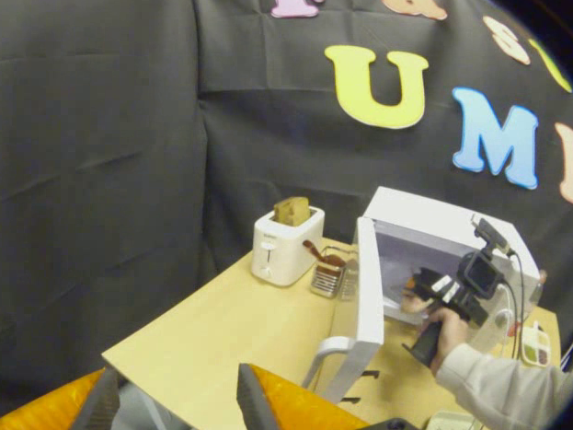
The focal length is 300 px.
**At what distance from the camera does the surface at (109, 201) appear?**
733 mm

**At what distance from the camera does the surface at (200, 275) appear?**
1203 mm

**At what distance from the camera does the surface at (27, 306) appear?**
507 mm

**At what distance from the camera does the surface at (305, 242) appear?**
674 mm

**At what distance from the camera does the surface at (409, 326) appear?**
668 mm

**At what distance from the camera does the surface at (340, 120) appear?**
1000 mm

